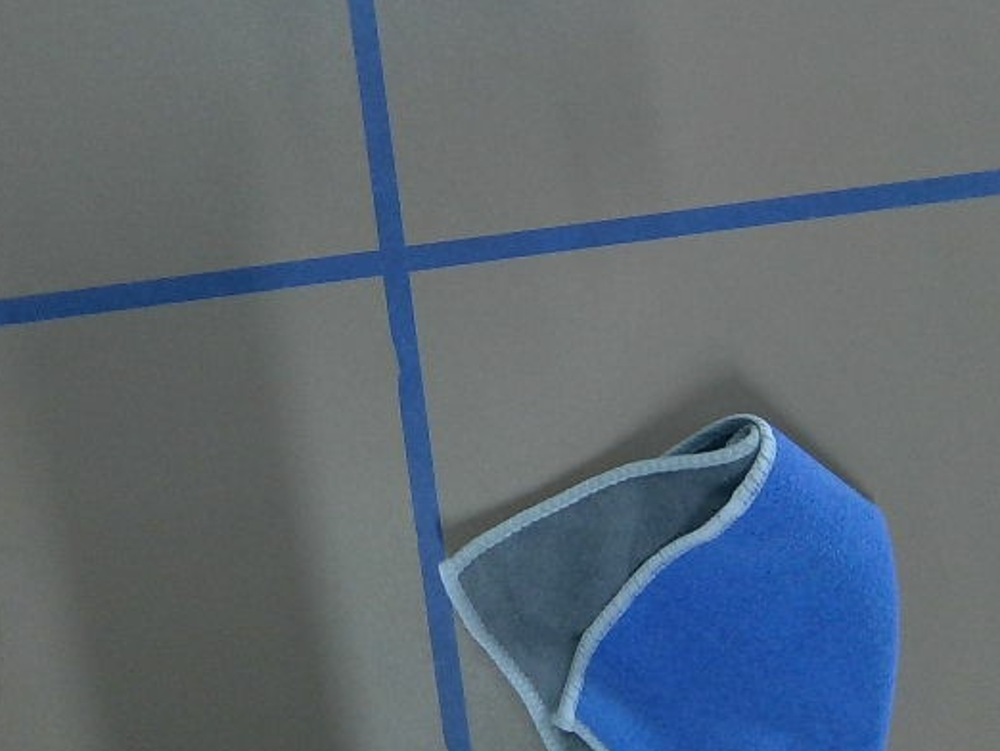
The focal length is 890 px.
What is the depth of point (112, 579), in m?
0.343
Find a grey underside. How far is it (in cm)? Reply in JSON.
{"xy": [541, 587], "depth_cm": 34.6}
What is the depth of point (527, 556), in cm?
34.5
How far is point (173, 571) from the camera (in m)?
0.344
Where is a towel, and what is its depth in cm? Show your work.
Pixel: (690, 610)
Endpoints: (447, 589), (895, 589)
Apparent span = 895 - 447 = 448 px
Actual span ≈ 17.5 cm
Distance = focal length * actual span / apparent span = 890 * 17.5 / 448 = 34.8 cm
